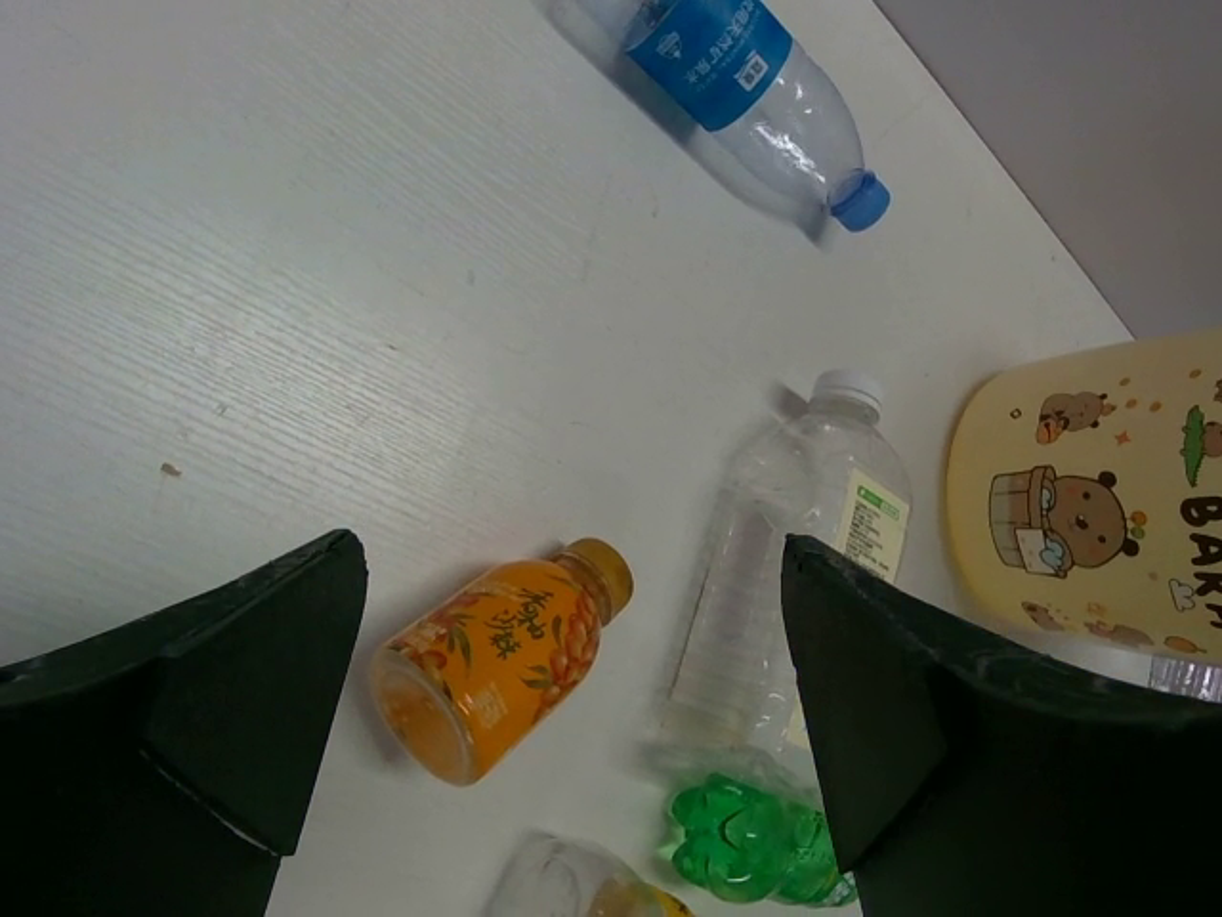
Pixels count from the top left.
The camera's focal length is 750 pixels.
(1) Which one, the green bottle near x=757, y=845 or the orange bottle near x=468, y=679, is not the leftmost of the two?
Solution: the green bottle
(2) Which of the green bottle near x=757, y=845 or the orange bottle near x=468, y=679 does not have the other one to its right, from the camera's view?
Solution: the green bottle
